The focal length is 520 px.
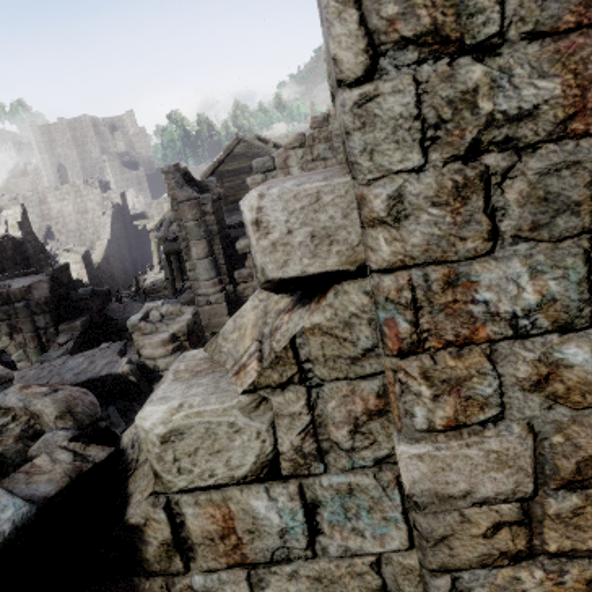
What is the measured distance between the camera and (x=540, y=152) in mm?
1727

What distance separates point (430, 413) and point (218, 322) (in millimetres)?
15027

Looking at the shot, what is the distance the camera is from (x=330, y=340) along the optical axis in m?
2.32

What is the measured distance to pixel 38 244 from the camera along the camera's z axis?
2734 cm

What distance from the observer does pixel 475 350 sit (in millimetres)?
1937

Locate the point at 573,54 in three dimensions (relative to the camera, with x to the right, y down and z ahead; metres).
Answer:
(0.87, -0.76, 1.64)

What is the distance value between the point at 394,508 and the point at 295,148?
14.3 m

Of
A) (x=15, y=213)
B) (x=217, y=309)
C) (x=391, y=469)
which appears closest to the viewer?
(x=391, y=469)

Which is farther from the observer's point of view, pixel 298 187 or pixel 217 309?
pixel 217 309

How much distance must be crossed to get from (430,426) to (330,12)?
4.99 feet

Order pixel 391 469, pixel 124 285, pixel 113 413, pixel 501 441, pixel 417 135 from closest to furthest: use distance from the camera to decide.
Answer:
pixel 417 135 < pixel 501 441 < pixel 391 469 < pixel 113 413 < pixel 124 285

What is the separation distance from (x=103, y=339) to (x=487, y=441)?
17301mm

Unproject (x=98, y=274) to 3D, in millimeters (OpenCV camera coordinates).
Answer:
(-12990, -1466, 33847)

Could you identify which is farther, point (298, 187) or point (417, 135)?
point (298, 187)

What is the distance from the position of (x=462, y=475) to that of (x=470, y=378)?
407 millimetres

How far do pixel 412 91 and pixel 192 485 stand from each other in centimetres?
201

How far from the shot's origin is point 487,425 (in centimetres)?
202

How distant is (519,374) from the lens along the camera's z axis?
6.42 ft

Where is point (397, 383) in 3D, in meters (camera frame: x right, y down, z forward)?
(0.39, 0.33, 2.00)

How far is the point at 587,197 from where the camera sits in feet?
5.78

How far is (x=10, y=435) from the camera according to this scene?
119 inches

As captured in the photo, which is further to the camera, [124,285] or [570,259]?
[124,285]

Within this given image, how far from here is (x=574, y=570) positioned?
2189mm
